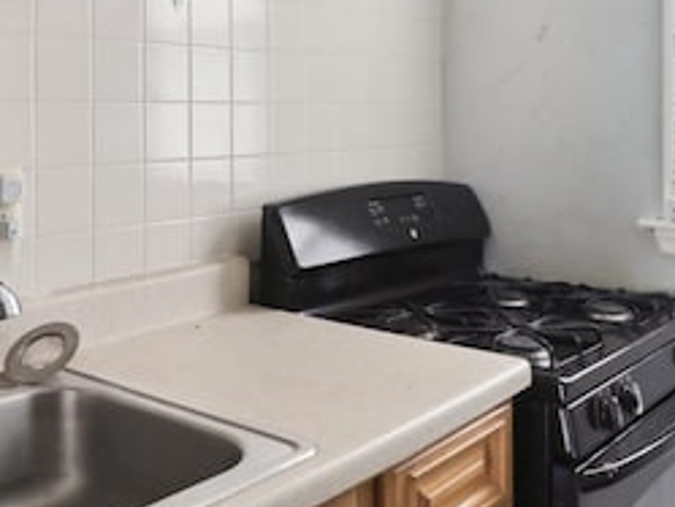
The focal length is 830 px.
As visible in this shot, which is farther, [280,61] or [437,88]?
[437,88]

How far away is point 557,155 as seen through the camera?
2.14m

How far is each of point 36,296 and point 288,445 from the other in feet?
1.87

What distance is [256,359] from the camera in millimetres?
1422

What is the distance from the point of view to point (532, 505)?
1.41 meters

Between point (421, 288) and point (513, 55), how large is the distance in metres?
0.68

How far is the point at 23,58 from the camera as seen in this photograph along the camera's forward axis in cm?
132

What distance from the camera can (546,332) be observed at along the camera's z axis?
1.64 m

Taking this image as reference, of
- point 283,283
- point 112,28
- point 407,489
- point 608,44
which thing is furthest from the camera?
point 608,44

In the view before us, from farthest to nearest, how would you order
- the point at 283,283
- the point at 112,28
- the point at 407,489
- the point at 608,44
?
the point at 608,44 → the point at 283,283 → the point at 112,28 → the point at 407,489

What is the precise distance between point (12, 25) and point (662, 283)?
5.08ft

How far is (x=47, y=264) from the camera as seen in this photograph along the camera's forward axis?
140cm

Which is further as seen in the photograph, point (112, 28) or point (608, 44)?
point (608, 44)

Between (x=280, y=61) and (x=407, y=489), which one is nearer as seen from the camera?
(x=407, y=489)

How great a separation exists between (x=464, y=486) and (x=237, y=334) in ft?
1.63

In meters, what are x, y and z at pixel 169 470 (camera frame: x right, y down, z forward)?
(-0.23, 0.29, 1.18)

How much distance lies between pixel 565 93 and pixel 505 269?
50 cm

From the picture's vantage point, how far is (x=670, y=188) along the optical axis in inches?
77.3

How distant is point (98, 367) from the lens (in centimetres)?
137

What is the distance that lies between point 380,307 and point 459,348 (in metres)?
0.41

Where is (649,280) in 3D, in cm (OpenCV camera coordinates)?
(75, 6, 204)

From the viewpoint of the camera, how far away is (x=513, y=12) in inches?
85.0

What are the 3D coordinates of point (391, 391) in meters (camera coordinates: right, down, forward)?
(0.08, 0.20, 1.27)
